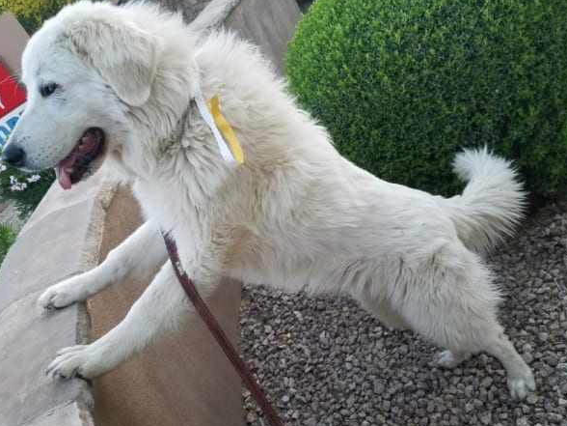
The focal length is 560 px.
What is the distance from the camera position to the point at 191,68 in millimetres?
2255

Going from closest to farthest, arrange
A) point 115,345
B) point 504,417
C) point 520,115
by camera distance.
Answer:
point 115,345
point 504,417
point 520,115

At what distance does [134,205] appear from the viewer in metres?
3.35

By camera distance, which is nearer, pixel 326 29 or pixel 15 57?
pixel 326 29

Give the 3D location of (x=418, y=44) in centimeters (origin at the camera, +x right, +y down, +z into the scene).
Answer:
(70, -87, 296)

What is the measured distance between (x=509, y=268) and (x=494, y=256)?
0.40 feet

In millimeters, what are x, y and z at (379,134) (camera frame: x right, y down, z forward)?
(525, -426, 3101)

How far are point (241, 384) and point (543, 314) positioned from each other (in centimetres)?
167

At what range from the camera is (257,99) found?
2361 mm

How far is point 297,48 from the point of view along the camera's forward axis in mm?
3646

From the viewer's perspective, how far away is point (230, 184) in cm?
222

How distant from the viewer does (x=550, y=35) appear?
9.60ft

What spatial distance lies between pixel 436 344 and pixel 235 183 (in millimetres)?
1252

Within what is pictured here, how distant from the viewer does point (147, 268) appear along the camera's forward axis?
8.31ft

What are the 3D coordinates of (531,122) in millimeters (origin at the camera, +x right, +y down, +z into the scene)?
(1285, -468, 2930)

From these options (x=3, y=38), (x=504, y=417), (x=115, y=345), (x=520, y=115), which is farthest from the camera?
(x=3, y=38)

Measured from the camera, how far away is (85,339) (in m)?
2.15

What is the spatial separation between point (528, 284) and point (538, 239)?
326mm

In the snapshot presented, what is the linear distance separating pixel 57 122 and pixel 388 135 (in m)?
1.74

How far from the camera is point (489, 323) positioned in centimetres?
248

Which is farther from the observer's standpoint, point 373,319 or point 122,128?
point 373,319

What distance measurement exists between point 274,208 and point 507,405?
4.65ft
